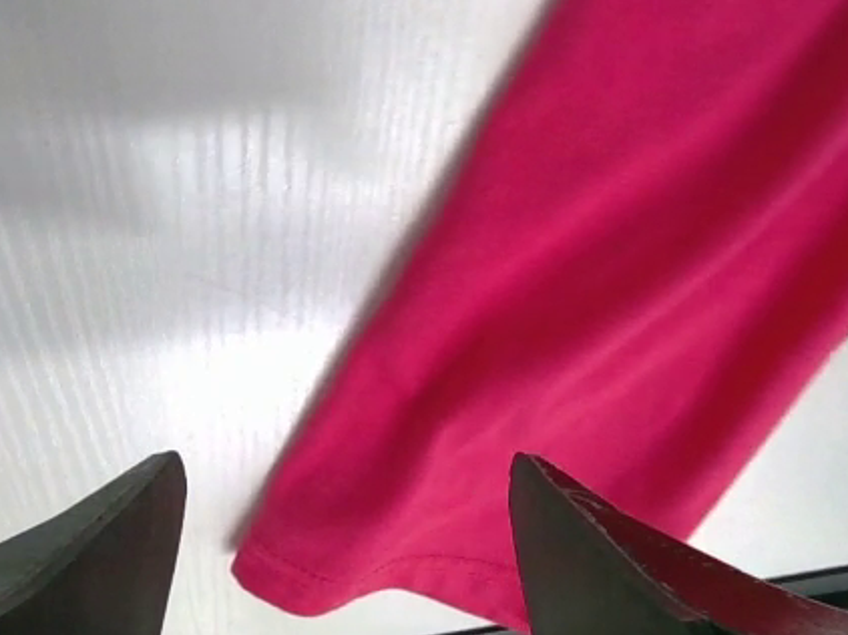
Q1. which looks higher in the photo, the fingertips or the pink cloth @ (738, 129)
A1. the pink cloth @ (738, 129)

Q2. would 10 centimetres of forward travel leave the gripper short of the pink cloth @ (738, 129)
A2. no

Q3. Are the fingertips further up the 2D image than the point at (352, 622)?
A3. yes

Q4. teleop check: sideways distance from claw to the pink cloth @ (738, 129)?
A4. right 87 millimetres

